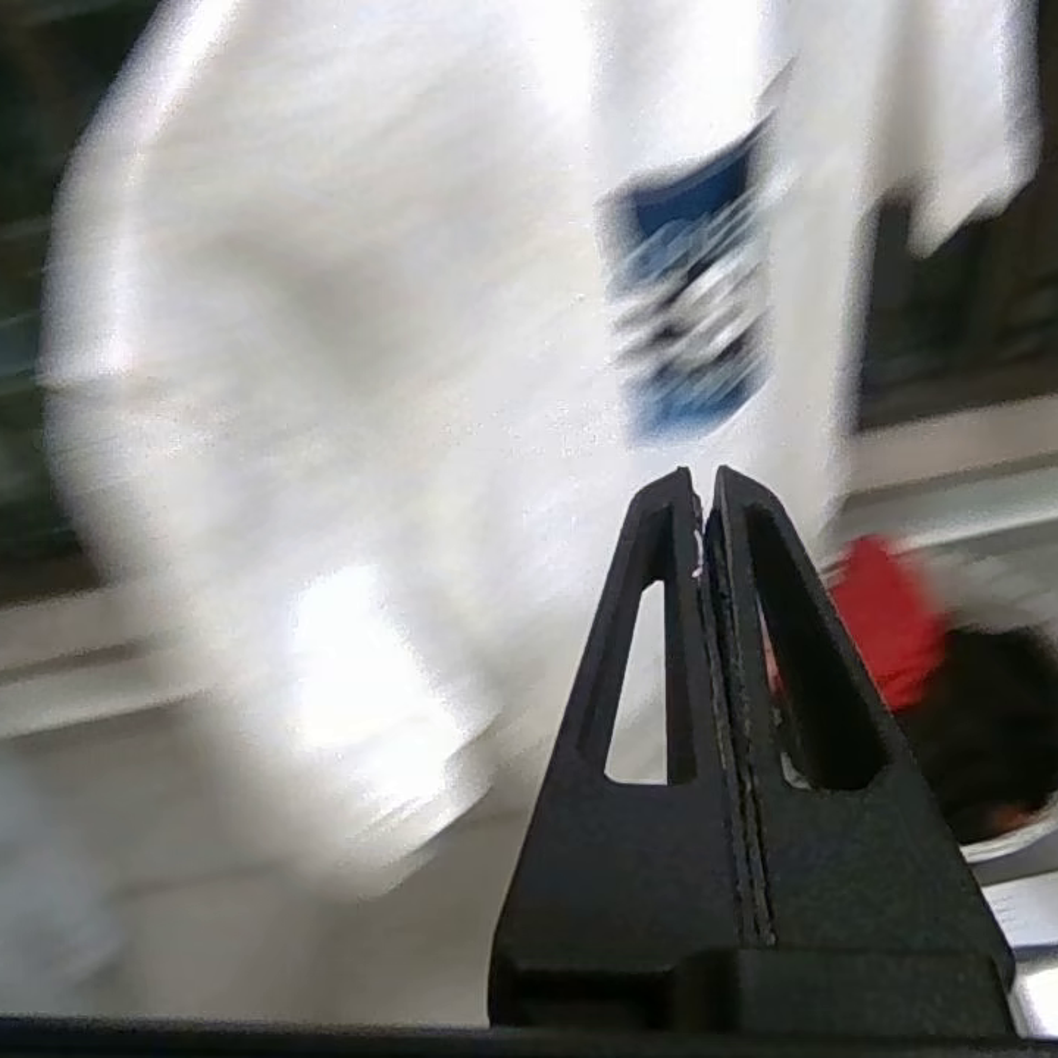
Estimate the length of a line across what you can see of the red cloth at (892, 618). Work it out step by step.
Actual size ≈ 17.9 cm
Edges: (853, 543), (926, 684)
Size in the image = √((926 − 853)² + (684 − 543)²) = 159 px
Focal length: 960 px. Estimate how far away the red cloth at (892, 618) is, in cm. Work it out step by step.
Depth = focal length × actual size / size in the image = 960 × 17.9 / 159 = 108.1 cm
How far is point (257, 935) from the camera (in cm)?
129.3
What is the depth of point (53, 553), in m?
1.359
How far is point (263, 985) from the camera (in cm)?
125.7
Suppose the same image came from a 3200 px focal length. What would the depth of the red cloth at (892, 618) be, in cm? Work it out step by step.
Depth = focal length × actual size / size in the image = 3200 × 17.9 / 159 = 360.3 cm
